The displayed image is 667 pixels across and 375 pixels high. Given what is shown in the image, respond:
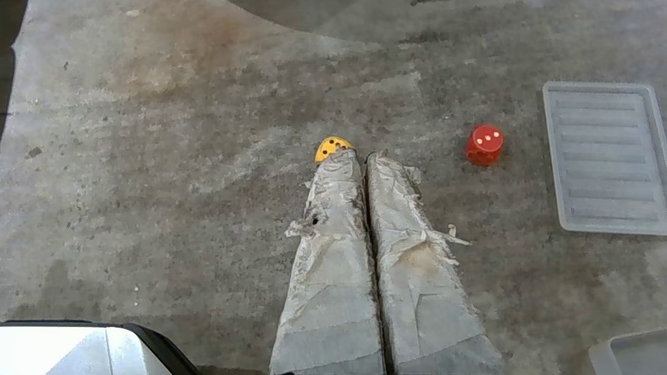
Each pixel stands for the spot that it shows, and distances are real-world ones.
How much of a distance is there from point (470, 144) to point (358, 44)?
0.976 feet

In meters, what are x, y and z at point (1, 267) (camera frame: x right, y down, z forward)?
(-0.548, 0.132, 0.703)

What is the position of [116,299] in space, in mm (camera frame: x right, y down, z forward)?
(-341, 176, 675)

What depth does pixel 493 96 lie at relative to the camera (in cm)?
78.0

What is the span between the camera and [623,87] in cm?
76.8

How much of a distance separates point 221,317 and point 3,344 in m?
0.289

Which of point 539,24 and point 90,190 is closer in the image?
point 90,190

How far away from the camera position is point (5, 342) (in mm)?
417

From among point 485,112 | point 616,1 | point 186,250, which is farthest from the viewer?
point 616,1

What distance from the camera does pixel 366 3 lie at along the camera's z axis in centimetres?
87.5

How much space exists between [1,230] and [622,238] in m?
1.010

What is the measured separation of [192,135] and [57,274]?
315 mm

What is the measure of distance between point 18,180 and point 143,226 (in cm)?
26.1

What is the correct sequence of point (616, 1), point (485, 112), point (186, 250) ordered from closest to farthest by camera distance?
point (186, 250), point (485, 112), point (616, 1)

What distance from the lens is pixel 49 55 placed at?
866 millimetres

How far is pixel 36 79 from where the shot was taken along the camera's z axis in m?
0.845

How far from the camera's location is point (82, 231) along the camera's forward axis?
71.9cm

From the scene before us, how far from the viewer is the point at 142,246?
27.74 inches

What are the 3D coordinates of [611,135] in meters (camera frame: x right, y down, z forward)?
(0.464, -0.087, 0.739)

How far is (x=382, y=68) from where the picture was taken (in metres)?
0.813

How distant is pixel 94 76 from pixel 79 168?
0.197 meters

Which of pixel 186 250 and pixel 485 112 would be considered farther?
pixel 485 112

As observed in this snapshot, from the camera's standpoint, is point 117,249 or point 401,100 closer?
point 117,249
